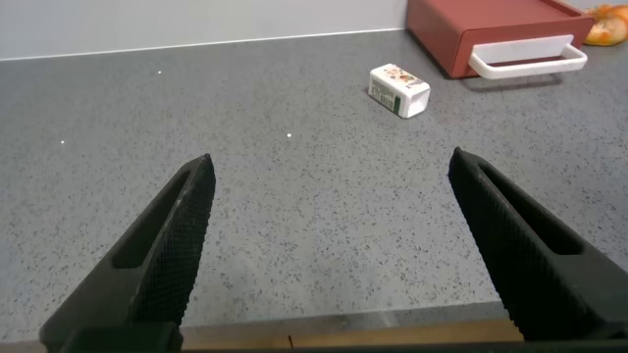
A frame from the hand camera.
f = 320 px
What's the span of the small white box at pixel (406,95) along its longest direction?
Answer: 8.8 cm
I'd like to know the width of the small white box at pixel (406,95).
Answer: 5.5 cm
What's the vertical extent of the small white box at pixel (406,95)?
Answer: 4.1 cm
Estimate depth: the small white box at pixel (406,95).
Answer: 40.7 cm
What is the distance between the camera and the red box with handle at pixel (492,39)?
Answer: 45.1 cm
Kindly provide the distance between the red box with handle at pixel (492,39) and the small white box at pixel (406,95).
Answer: 17.1 cm
